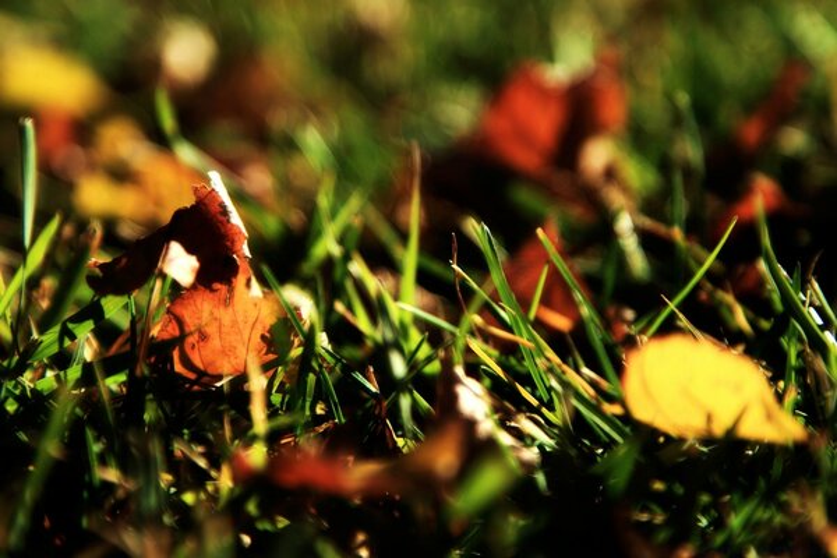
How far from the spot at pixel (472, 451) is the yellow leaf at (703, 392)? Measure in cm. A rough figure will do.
6 centimeters
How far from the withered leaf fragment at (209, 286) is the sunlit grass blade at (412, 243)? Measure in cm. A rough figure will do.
6 centimeters
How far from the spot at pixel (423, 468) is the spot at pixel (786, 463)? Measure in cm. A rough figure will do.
8 centimeters
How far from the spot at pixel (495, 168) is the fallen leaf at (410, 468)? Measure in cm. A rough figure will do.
21 centimeters
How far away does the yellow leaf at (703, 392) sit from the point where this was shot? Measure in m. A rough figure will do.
0.29 meters
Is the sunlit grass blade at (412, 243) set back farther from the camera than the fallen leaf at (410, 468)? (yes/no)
Yes
